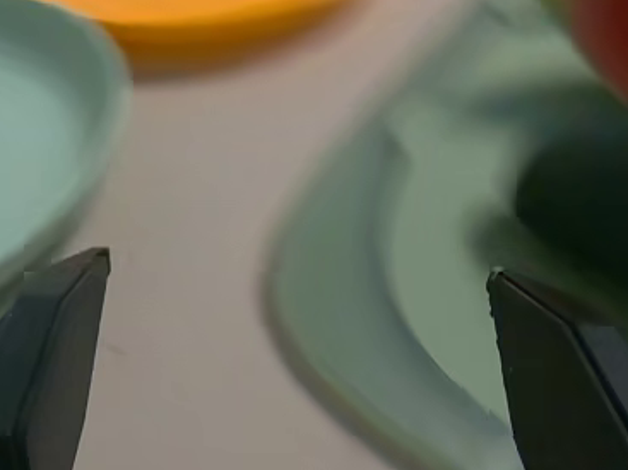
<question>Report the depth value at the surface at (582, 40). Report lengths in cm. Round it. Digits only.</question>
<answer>24</answer>
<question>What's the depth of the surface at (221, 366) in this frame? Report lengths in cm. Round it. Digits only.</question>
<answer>20</answer>
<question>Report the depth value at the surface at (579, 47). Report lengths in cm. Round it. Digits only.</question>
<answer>24</answer>
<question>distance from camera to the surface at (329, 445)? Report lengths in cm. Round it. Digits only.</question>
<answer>18</answer>
